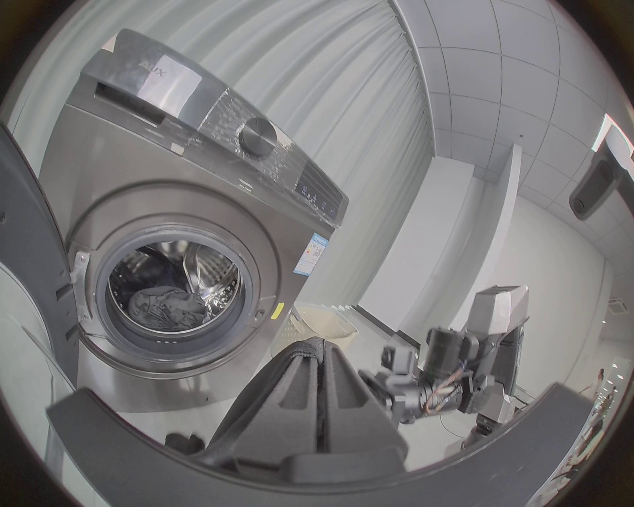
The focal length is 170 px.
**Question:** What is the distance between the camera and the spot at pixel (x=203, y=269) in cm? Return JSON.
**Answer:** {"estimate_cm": 53.1}

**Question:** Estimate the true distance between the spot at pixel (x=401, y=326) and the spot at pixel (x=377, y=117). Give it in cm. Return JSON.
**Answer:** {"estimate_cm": 265.5}

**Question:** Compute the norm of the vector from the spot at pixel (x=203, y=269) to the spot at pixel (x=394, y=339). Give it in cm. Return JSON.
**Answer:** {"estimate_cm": 250.7}

